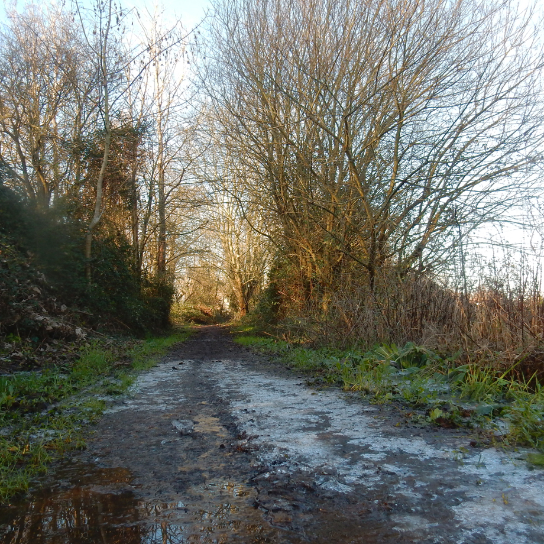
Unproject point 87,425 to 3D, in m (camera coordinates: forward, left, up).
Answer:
(3.63, 1.59, -1.32)

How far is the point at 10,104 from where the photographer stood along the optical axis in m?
4.06

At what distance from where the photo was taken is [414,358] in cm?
498

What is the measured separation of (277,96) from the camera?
9663 mm

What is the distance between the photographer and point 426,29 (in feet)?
23.7

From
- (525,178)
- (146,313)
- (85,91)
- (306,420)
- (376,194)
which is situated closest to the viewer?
(306,420)

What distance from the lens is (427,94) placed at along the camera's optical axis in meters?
7.84

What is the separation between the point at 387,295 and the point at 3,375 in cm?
516

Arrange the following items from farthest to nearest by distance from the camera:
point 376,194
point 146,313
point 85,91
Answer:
point 146,313 > point 376,194 > point 85,91

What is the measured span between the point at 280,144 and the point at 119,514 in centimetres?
932

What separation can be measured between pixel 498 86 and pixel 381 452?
6374 millimetres

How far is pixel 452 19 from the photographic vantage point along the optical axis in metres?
6.79

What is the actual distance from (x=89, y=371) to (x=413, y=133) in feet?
23.5

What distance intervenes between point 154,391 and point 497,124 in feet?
21.5

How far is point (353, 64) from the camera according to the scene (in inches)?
327

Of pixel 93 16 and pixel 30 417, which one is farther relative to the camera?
pixel 93 16

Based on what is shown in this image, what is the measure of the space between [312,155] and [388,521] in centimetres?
893

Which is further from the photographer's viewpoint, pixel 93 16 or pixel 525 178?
pixel 93 16

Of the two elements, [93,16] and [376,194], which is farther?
[376,194]

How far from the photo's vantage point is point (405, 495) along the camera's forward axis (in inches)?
83.8

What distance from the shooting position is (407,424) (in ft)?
10.7

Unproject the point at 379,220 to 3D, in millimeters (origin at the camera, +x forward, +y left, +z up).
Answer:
(8179, -2116, 1013)

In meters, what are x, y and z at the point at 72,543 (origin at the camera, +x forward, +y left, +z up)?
(1.89, 0.89, -1.22)
